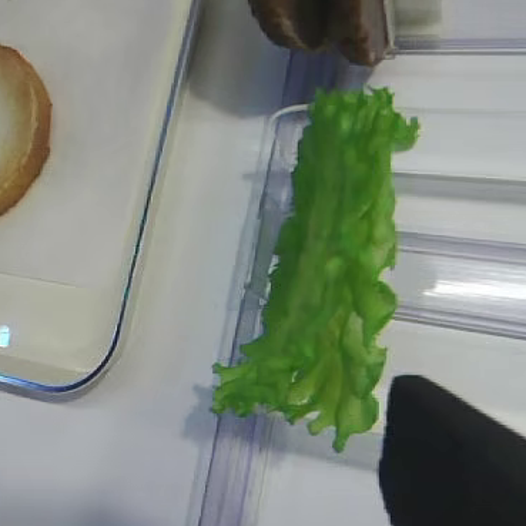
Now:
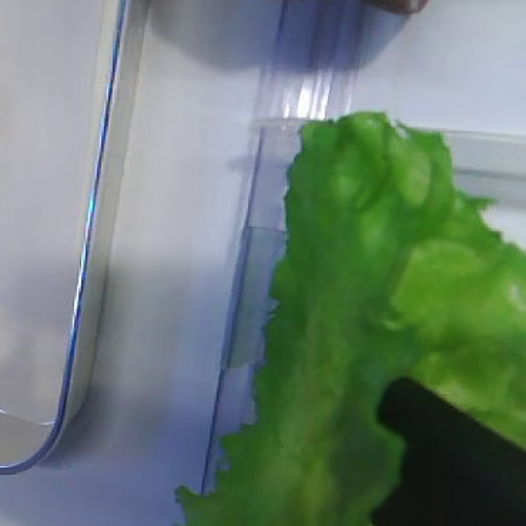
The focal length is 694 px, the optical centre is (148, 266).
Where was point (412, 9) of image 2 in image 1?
[370, 61]
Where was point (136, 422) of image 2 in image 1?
[164, 364]
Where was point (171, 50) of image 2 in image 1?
[204, 105]
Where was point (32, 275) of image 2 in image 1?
[86, 259]
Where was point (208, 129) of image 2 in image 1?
[229, 153]
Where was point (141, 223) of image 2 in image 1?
[176, 218]
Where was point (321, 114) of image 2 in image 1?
hidden
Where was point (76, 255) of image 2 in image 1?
[123, 243]
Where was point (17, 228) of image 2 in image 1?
[77, 226]
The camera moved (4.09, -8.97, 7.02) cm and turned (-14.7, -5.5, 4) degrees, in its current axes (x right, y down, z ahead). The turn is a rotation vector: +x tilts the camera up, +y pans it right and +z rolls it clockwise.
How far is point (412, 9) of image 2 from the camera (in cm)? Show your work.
Match in image 1: (370, 61)
Lens distortion: small
Corrected for the turn = (370, 61) rotated by (14.7, 5.5, -4) degrees = (456, -188)
Shift in y = -188 - 9 = -197 px
Pixels from centre = -188 - 266 = -454 px
Depth = (focal length · move down - pixels from centre · move ahead) / shift = (694 · (-8.97) - (-454) · 7.02) / (-197) = (-6225.18 - (-3187.08)) / (-197) = -3038.1 / (-197) = 15.4 cm
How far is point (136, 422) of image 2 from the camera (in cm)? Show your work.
Match in image 1: (164, 364)
Lens distortion: small
Corrected for the turn = (164, 364) rotated by (14.7, 5.5, -4) degrees = (232, 181)
Shift in y = 181 - 422 = -241 px
Pixels from centre = 181 - 266 = -85 px
Depth = (focal length · move down - pixels from centre · move ahead) / shift = (694 · (-8.97) - (-85) · 7.02) / (-241) = (-6225.18 - (-596.7)) / (-241) = -5628.48 / (-241) = 23.4 cm
